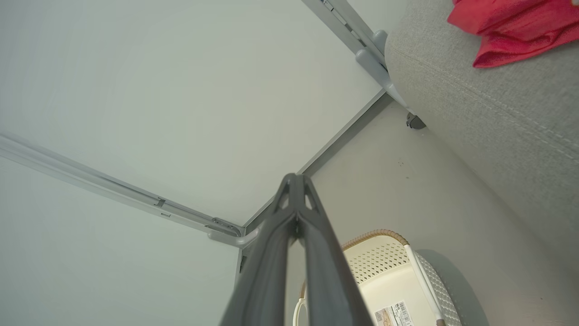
Which of the two, the spot at pixel (338, 212) or the spot at pixel (501, 23), is further from the camera?
(A) the spot at pixel (338, 212)
(B) the spot at pixel (501, 23)
=> A
Which of the two, the spot at pixel (136, 45) or the spot at pixel (185, 148), is further from the camera?
(A) the spot at pixel (185, 148)
(B) the spot at pixel (136, 45)
=> A
Which of the two, the spot at pixel (280, 158) or the spot at pixel (333, 214), is further from the camera?
(A) the spot at pixel (333, 214)
(B) the spot at pixel (280, 158)
=> B
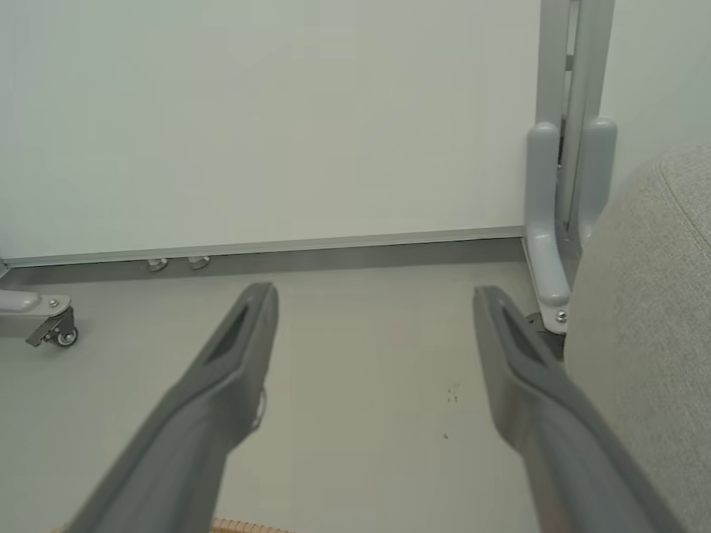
Which of the two, the spot at pixel (364, 91) or the spot at pixel (507, 349), is further from the camera?
(A) the spot at pixel (507, 349)
(B) the spot at pixel (364, 91)
=> B
Which of the two, the spot at pixel (674, 442) or the spot at pixel (37, 124), is further from the camera?
(A) the spot at pixel (37, 124)
(B) the spot at pixel (674, 442)
=> A
Which of the two, the spot at pixel (254, 119) or the spot at pixel (422, 525), is further from the camera?
(A) the spot at pixel (422, 525)
(B) the spot at pixel (254, 119)
=> B
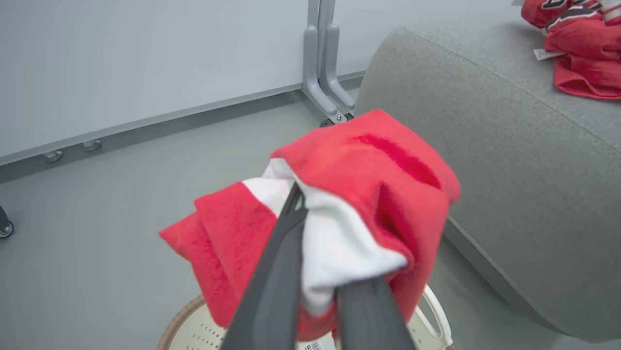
Which of the two, the spot at pixel (536, 93) or the spot at pixel (402, 33), is further from the camera?
(A) the spot at pixel (402, 33)
(B) the spot at pixel (536, 93)
=> A
Which of the two, the spot at pixel (197, 56) or the spot at pixel (476, 51), is further from the camera?
(A) the spot at pixel (197, 56)
(B) the spot at pixel (476, 51)
=> A
Which of the two, the spot at pixel (465, 18) or the spot at pixel (87, 79), is further from the camera?
(A) the spot at pixel (87, 79)
(B) the spot at pixel (465, 18)
=> A
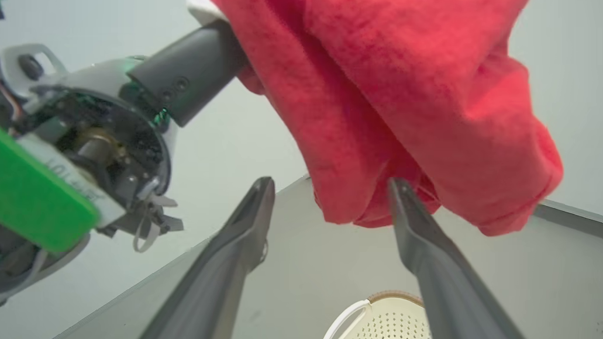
Which of the two, the spot at pixel (227, 278) or the spot at pixel (536, 47), is further from the camera?
(A) the spot at pixel (227, 278)
(B) the spot at pixel (536, 47)
=> B
Which of the two, the spot at pixel (66, 29) or the spot at pixel (193, 314), is further from the camera?
(A) the spot at pixel (66, 29)
(B) the spot at pixel (193, 314)
=> A
